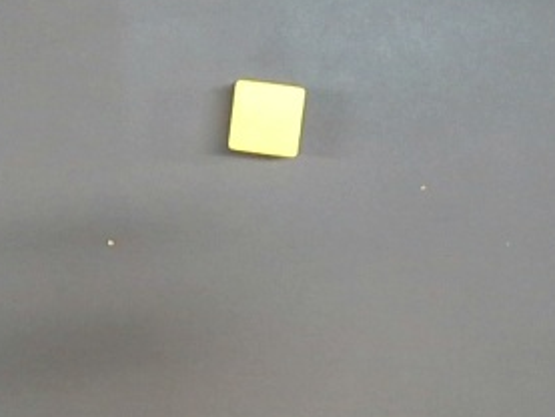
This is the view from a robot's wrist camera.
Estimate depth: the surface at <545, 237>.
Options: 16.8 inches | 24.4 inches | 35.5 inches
24.4 inches
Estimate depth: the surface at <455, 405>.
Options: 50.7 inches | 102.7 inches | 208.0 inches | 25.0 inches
25.0 inches
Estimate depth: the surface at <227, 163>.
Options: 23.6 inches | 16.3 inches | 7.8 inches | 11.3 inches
23.6 inches
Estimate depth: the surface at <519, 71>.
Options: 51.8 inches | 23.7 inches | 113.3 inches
23.7 inches
